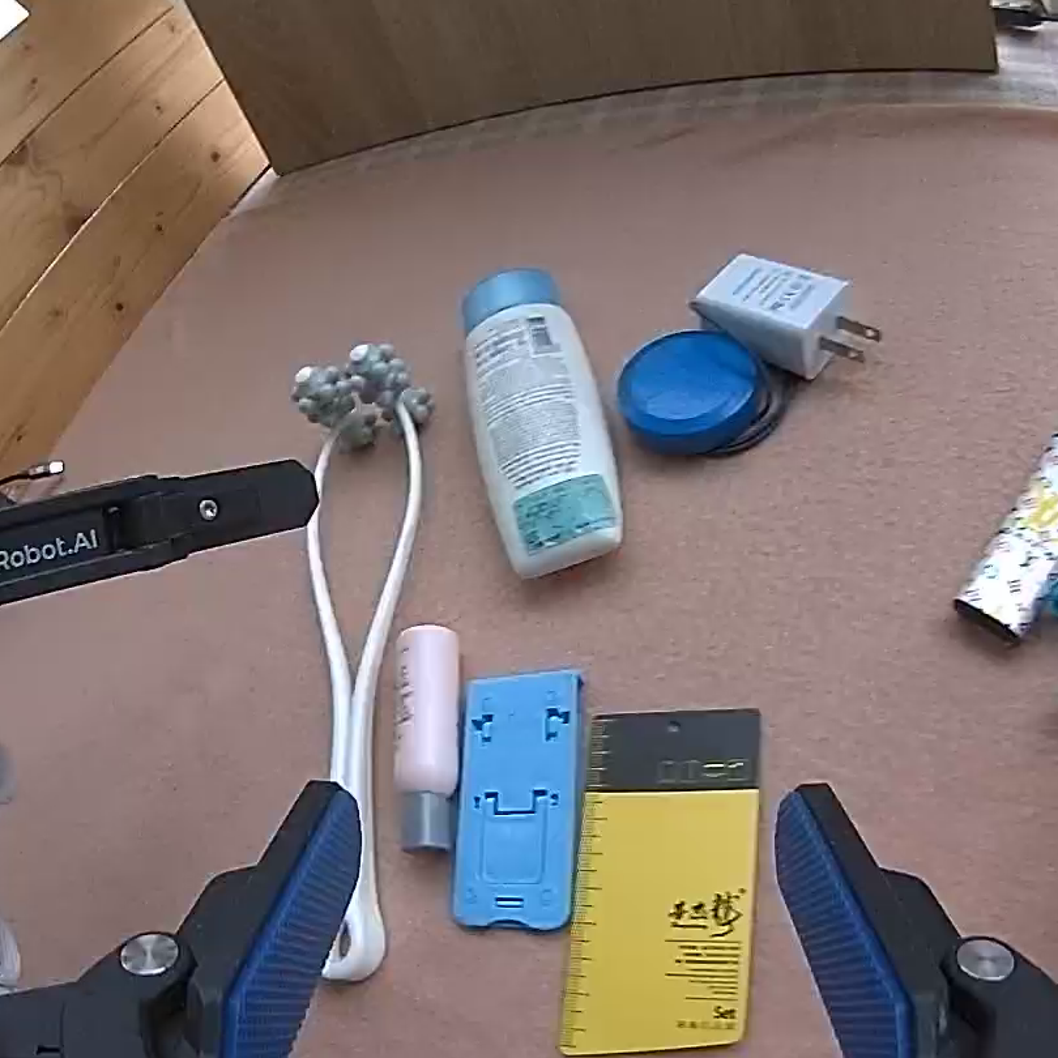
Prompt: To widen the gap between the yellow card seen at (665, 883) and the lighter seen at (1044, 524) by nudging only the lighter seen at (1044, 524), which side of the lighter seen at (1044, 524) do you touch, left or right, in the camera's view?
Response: left

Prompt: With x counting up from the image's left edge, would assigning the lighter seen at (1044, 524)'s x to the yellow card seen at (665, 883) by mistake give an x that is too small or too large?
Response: too large

